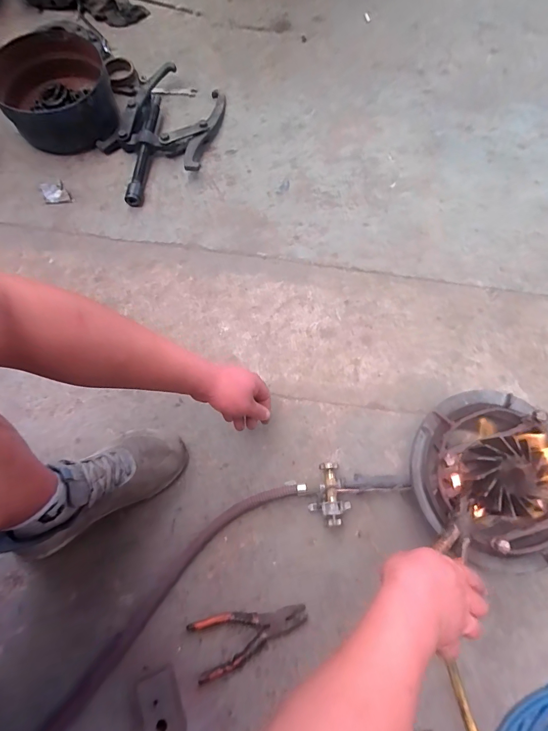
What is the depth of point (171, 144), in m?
0.888
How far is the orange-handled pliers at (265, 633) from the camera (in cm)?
60.6
